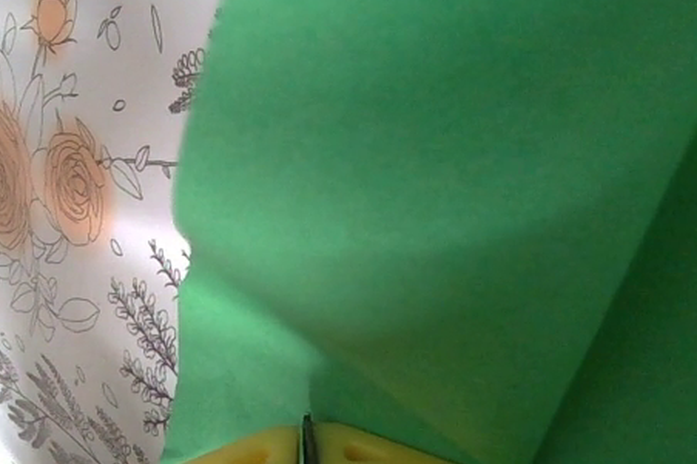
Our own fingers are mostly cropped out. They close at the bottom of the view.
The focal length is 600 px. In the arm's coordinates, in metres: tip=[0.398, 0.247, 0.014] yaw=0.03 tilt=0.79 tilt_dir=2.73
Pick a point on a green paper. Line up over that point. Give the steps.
Green paper: at (469, 54)
Where the gripper would land: (318, 446)
Gap right in the image ≈ 0.028 m
Gap up in the image ≈ 0.057 m
Image right, in the arm's axes = (cos(yaw), sin(yaw)) = (cos(0.03), sin(0.03)) = (1.000, 0.030)
Image up, in the arm's axes = (-sin(yaw), cos(yaw)) = (-0.030, 1.000)
Move = gap right × image right + gap up × image up = 0.028 × (1.000, 0.030) + 0.057 × (-0.030, 1.000) = (0.026, 0.058) m
Goal = tip + move = (0.398, 0.247) + (0.026, 0.058) = (0.424, 0.305) m
Distance to move = √(0.026² + 0.058²) = 0.064 m
Lined up before the move (within 0.02 m)? 0.064 ≥ 0.02, so no
